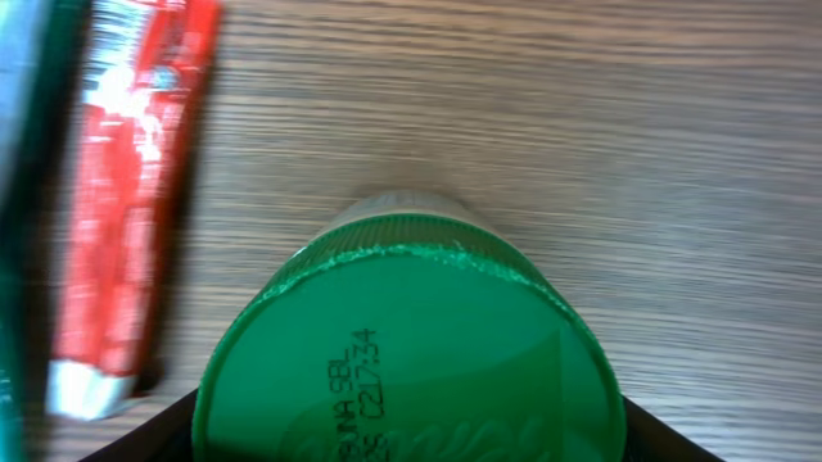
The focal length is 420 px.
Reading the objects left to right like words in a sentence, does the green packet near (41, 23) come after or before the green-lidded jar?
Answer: Before.
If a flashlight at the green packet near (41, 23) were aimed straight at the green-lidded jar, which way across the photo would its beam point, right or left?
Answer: Right.
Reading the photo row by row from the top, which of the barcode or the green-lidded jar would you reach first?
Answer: The barcode.
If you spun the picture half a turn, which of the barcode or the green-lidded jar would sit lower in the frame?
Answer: The barcode.
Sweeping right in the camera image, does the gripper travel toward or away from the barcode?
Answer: Away from.
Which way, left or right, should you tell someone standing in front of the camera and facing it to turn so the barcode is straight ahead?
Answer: Right.
